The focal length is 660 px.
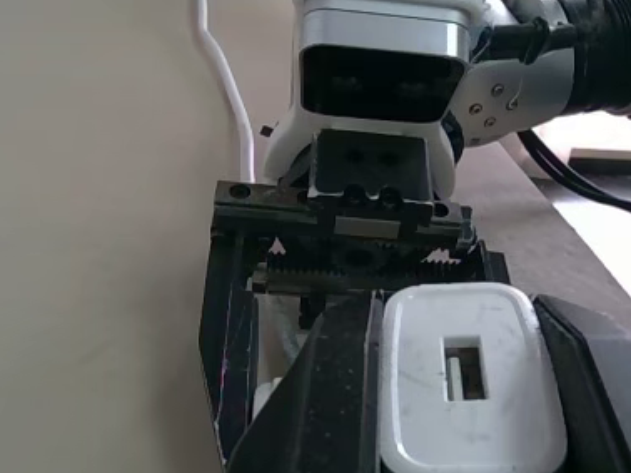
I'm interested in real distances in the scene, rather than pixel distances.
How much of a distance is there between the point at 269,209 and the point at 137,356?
7.1 cm

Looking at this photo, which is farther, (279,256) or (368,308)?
(279,256)

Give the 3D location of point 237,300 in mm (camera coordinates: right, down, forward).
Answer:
(-21, 18, 185)

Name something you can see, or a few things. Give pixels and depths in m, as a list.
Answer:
- small white boxy charger (461, 423): 0.075 m

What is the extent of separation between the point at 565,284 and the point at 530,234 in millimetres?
42

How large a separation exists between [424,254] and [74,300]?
0.129 metres

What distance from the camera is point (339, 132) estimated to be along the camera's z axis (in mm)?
202

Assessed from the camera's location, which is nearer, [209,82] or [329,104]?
[329,104]

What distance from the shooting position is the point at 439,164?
0.697 feet

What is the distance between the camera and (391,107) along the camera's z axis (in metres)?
0.183

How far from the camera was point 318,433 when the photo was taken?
2.60 inches

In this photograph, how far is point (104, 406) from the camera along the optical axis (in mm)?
205

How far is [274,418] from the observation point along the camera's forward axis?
2.76 inches

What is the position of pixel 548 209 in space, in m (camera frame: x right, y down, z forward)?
(0.123, -0.014, 0.338)

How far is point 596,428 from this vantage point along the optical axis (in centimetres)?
6.4

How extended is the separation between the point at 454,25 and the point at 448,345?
0.094 m

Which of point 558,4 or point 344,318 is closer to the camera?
point 344,318

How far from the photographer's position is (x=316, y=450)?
0.210 feet
